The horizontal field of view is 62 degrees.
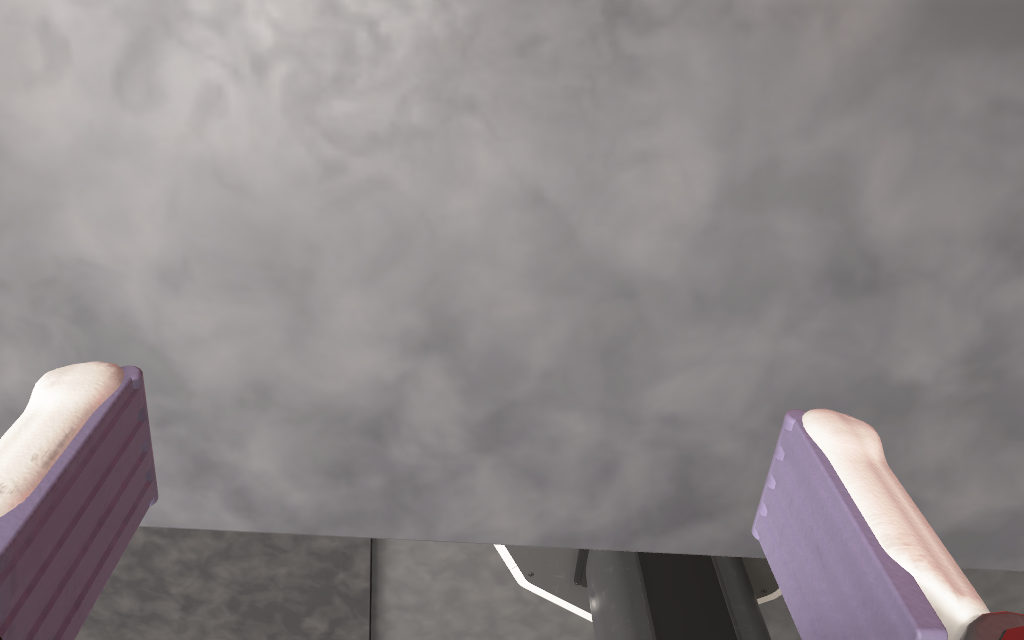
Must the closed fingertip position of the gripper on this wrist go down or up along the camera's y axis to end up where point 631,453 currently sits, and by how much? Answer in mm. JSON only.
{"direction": "down", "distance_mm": 45}

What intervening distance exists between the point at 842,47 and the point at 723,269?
0.328 feet

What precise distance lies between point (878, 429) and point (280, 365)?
11.27 inches

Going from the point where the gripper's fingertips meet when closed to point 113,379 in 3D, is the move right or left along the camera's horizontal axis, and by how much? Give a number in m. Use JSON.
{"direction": "left", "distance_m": 0.049}

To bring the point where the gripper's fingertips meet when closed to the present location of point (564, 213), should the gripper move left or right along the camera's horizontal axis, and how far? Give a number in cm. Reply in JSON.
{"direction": "right", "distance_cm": 2.9}

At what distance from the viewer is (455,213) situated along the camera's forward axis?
14.09 inches

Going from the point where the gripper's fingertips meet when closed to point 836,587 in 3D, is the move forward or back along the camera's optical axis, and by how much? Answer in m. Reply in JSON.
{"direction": "back", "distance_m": 0.023}

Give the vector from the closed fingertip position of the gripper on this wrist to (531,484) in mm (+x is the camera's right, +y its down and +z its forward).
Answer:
(17, 61, 292)

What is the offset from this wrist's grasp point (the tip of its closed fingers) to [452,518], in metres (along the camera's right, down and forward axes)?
(-0.023, 0.081, 0.301)

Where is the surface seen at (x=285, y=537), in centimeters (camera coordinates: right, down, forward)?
(-40.6, 39.0, 153.7)

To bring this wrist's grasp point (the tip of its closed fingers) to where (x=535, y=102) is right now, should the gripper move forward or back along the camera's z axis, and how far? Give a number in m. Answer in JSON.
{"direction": "forward", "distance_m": 0.202}

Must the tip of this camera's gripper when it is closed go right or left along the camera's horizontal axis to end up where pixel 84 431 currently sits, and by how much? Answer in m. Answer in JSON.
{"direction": "left", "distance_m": 0.048}

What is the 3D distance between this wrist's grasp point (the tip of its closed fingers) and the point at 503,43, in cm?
22.9

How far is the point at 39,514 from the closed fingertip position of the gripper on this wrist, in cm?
6.0

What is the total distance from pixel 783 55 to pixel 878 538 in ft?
0.870

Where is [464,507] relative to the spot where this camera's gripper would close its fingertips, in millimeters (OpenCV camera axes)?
(-17, 74, 298)

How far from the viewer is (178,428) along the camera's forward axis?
15.97 inches

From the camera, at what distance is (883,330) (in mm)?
389

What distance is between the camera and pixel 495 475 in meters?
0.423

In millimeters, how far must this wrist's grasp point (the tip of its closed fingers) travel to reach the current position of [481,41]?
229
